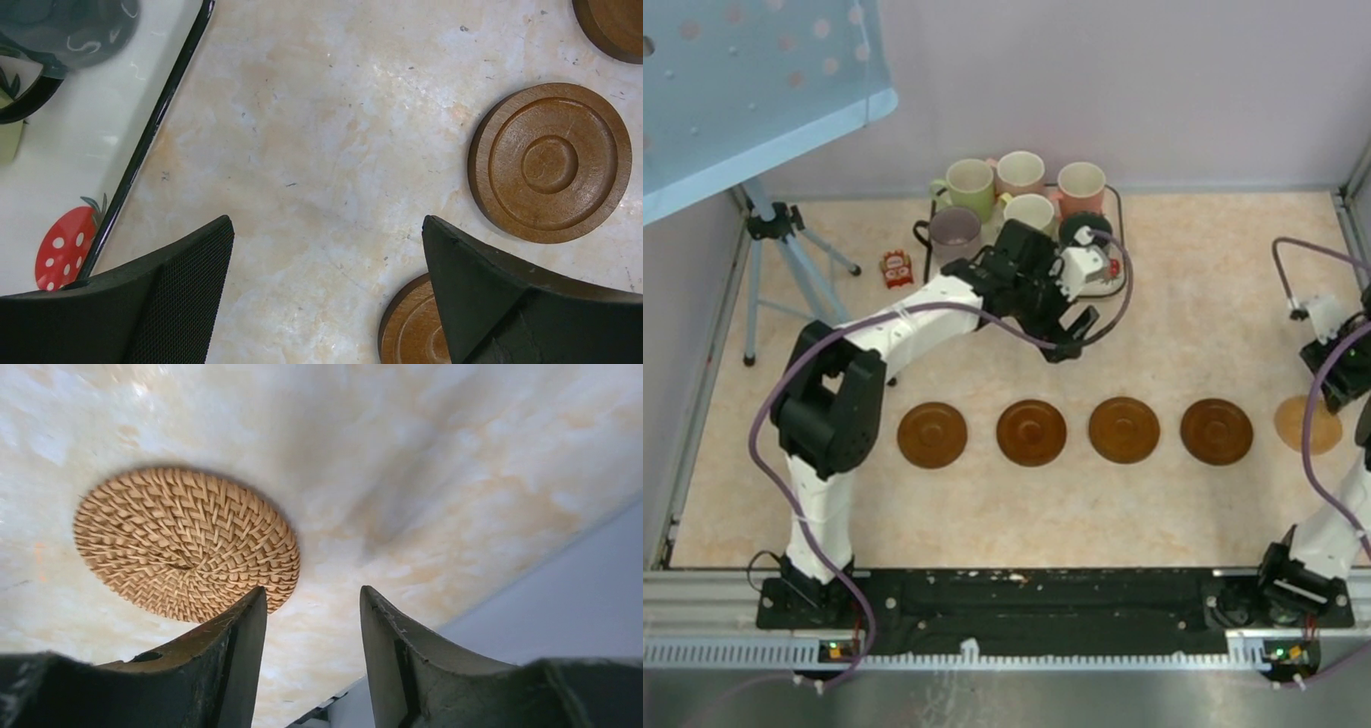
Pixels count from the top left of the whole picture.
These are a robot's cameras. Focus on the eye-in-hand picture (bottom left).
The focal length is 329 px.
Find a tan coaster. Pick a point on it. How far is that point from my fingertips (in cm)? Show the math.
Where the fingertips would meet: at (312, 593), depth ≈ 14.9 cm
Tan coaster: at (186, 542), depth ≈ 14.5 cm
Ahead = object depth − fingertip depth = 14.5 − 14.9 = -0.4 cm
Right of the fingertips ≈ -5.6 cm
Down from the fingertips ≈ -2.3 cm
Distance = √(ahead² + right² + down²) = √((-0.4)² + (-5.6)² + (-2.3)²) = 6.1 cm
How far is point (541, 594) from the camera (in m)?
0.182
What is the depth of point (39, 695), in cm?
3.2
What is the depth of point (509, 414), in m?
0.114
